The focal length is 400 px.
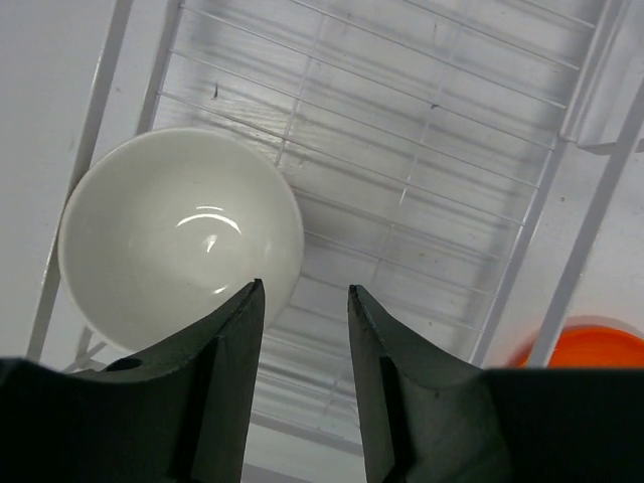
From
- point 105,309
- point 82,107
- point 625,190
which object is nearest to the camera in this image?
point 105,309

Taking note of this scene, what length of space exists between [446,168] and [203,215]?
7.22 inches

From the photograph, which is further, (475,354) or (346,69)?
(475,354)

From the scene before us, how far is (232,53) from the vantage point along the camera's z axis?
0.28m

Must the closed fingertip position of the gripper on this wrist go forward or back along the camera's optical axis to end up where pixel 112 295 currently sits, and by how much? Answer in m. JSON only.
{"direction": "forward", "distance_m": 0.058}

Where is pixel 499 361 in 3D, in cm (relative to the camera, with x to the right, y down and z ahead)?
(14.8, 9.7, 32.4)

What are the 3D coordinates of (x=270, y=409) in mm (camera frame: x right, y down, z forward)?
(-41, 135, 321)

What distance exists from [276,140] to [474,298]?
7.87 inches

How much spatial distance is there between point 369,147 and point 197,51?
14.3 centimetres

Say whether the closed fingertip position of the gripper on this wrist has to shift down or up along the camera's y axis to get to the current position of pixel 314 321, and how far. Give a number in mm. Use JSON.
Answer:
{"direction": "down", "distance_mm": 44}

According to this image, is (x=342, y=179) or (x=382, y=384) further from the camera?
(x=342, y=179)

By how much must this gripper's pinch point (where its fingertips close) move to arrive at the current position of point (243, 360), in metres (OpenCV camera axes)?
(-0.017, 0.016, -0.035)

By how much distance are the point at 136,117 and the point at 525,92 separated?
0.29 metres

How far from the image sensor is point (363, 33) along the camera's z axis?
11.27 inches

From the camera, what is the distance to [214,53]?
0.929ft

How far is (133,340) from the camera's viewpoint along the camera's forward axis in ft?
0.66

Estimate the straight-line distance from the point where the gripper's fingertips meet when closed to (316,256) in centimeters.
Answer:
15.8

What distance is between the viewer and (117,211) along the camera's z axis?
0.21 m

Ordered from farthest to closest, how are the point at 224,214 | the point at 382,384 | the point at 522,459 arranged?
the point at 224,214 > the point at 382,384 > the point at 522,459

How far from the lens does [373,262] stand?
310 millimetres

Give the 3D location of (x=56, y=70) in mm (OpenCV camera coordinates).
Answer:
(-189, -124, 279)

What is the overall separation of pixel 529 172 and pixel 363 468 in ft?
0.91

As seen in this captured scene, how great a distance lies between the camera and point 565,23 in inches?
11.49

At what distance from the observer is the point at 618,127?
30.3 centimetres

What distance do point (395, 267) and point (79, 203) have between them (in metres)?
0.22

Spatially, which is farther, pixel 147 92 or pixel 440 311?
pixel 440 311

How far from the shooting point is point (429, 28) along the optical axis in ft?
0.94
